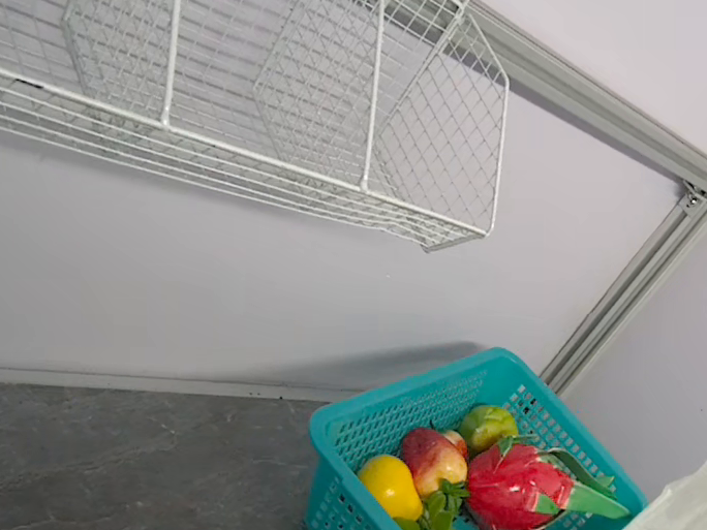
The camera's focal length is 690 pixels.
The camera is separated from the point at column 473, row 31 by 570 mm.
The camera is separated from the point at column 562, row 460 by 730 mm.
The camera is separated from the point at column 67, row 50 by 532 mm.
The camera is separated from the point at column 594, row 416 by 926 mm.
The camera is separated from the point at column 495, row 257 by 794 mm.
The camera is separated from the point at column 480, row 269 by 800 mm.
